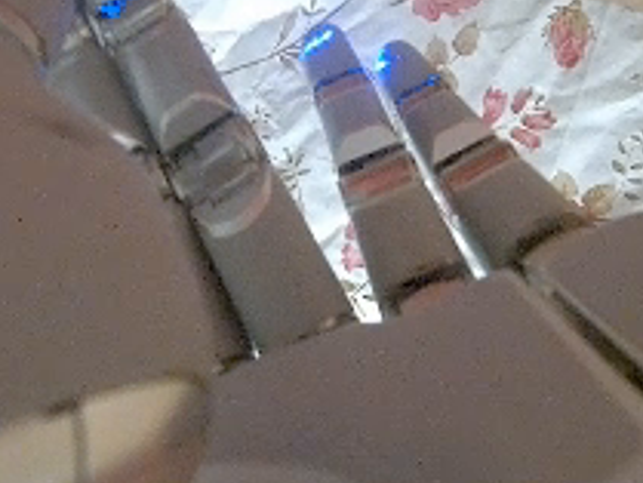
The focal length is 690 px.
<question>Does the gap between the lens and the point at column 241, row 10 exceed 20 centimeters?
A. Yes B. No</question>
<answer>A. Yes</answer>
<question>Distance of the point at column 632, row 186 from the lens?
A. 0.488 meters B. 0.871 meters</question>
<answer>A. 0.488 meters</answer>
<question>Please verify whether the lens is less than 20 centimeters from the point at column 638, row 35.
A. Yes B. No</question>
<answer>B. No</answer>
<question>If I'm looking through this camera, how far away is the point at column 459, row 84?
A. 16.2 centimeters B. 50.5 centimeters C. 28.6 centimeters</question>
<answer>B. 50.5 centimeters</answer>
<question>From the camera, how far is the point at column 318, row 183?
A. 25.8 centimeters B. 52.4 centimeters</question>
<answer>B. 52.4 centimeters</answer>
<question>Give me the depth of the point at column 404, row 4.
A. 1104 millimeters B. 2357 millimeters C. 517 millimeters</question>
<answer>C. 517 millimeters</answer>
